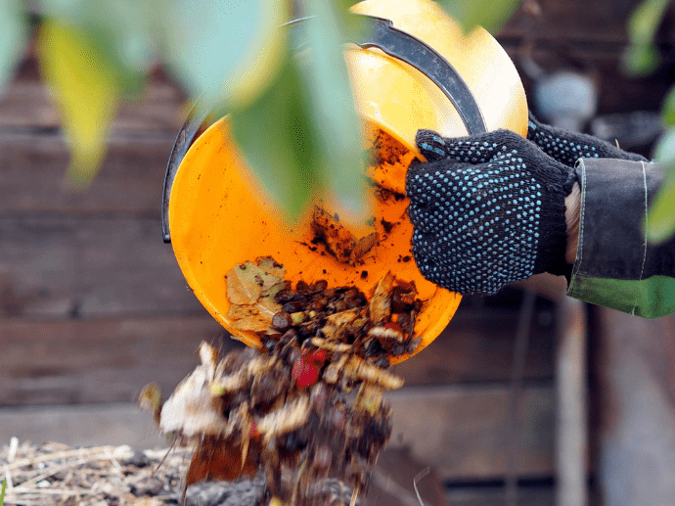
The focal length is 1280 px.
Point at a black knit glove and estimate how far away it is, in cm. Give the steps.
Position in the image: (486, 210)
Edges: (407, 186), (564, 235)
Apparent size = √((564 − 407)² + (235 − 186)²) = 164 px
Physical size ≈ 10.8 cm
Distance = focal length × physical size ÷ apparent size = 1280 × 10.8 ÷ 164 = 84.3 cm
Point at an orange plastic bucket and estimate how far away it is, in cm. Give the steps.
Position in the image: (390, 118)
Edges: (194, 288), (504, 52)
Apparent size = √((504 − 194)² + (288 − 52)²) = 390 px
Physical size ≈ 27.9 cm
Distance = focal length × physical size ÷ apparent size = 1280 × 27.9 ÷ 390 = 91.6 cm
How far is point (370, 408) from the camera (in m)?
0.830
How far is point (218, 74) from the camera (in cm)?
39.1
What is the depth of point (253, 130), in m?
0.403
